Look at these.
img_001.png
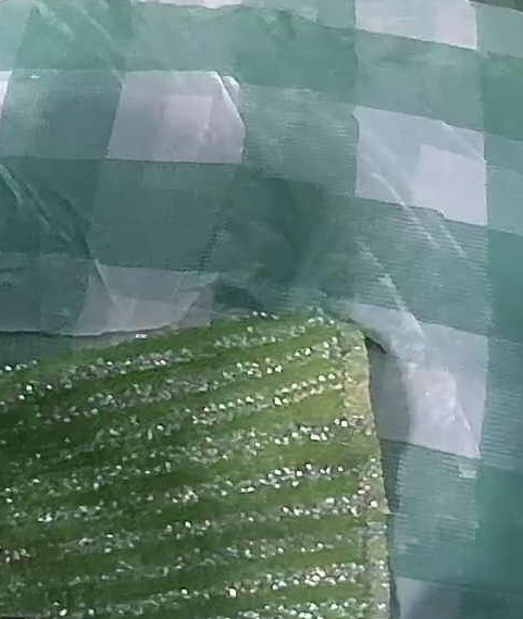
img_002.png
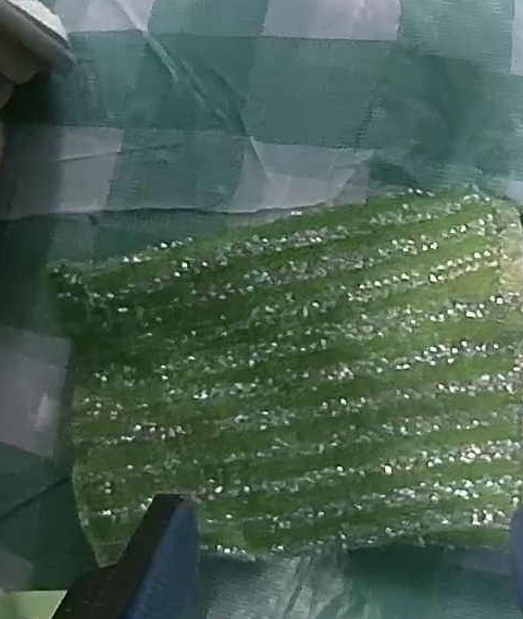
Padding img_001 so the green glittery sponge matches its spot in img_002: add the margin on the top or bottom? bottom
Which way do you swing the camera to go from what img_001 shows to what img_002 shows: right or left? left
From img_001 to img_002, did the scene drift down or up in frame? up
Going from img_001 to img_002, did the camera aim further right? no
